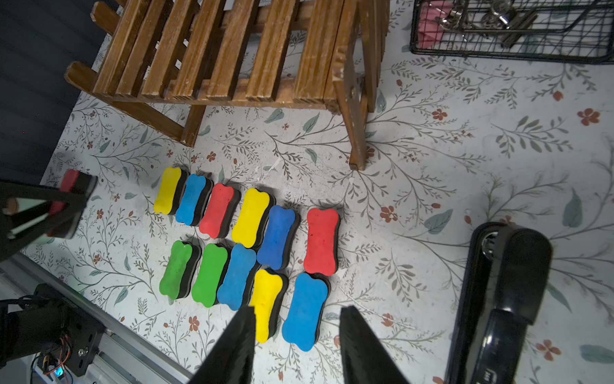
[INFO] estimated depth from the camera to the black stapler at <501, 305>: 18.1 cm
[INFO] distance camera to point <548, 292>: 22.0 cm
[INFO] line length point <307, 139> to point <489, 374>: 28.7 cm
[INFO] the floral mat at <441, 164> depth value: 27.0 cm
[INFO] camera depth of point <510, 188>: 24.6 cm
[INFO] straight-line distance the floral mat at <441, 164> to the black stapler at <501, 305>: 14.2 cm
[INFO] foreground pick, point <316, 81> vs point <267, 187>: point <316, 81>
